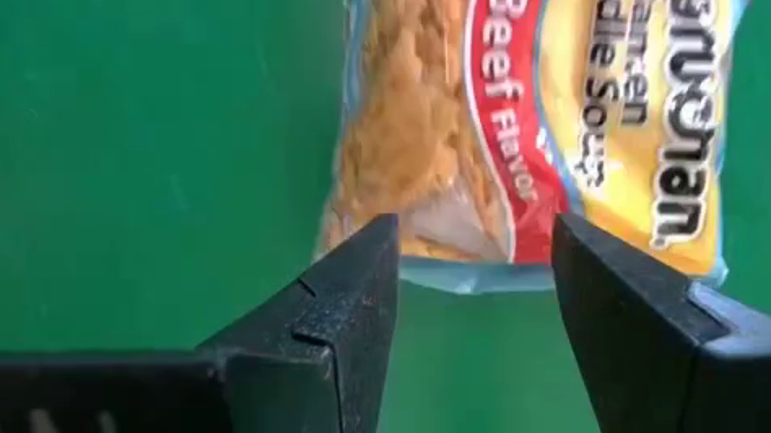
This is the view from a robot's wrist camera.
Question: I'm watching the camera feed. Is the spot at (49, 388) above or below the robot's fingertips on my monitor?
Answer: below

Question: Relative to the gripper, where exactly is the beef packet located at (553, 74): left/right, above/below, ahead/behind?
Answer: right: 1.7 centimetres, up: 3.0 centimetres and forward: 2.7 centimetres

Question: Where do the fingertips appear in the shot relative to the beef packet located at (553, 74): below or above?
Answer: below

